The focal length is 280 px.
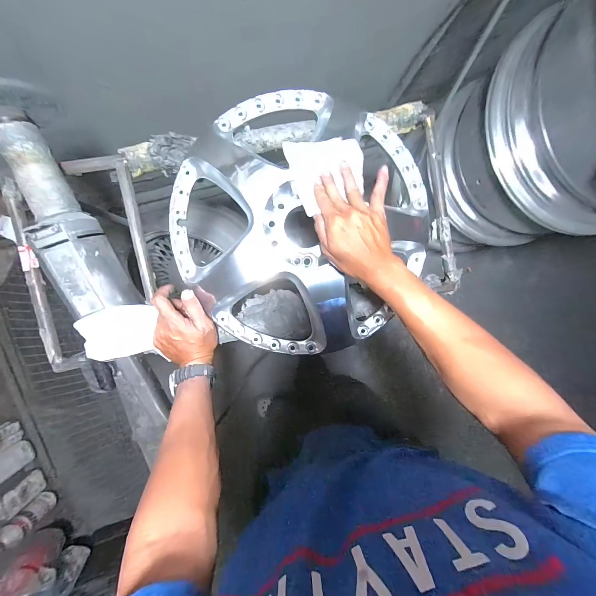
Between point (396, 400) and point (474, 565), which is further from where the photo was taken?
point (396, 400)

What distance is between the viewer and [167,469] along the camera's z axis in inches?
12.19

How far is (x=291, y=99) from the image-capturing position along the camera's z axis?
0.44 m

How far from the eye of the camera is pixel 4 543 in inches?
35.62

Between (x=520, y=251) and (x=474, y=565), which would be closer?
(x=474, y=565)

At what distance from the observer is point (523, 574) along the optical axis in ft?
0.56

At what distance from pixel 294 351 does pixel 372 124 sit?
39.7 cm

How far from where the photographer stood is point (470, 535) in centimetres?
20.3

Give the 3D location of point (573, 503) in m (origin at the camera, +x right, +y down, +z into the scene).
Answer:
(0.196, 0.146, 0.198)

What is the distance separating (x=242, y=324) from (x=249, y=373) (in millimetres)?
744

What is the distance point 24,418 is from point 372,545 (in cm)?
145.0

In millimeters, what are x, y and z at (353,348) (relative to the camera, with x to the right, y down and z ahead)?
(243, 220, 1222)

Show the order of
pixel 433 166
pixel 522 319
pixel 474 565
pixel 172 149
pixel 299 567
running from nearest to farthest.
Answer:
pixel 474 565, pixel 299 567, pixel 172 149, pixel 433 166, pixel 522 319

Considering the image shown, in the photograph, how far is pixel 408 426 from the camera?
112.8 cm

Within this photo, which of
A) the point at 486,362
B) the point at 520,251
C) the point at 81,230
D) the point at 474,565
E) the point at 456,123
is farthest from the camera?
the point at 520,251

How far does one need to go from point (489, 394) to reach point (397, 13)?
29.25 inches

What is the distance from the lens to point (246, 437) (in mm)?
1109

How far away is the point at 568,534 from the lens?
0.18 meters

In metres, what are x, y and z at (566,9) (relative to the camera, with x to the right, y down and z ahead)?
(0.442, -0.475, 0.459)

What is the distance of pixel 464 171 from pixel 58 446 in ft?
5.56

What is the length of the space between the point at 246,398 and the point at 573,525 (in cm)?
107.2

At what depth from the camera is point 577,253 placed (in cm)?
100.9

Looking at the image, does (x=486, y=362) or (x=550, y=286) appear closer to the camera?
(x=486, y=362)
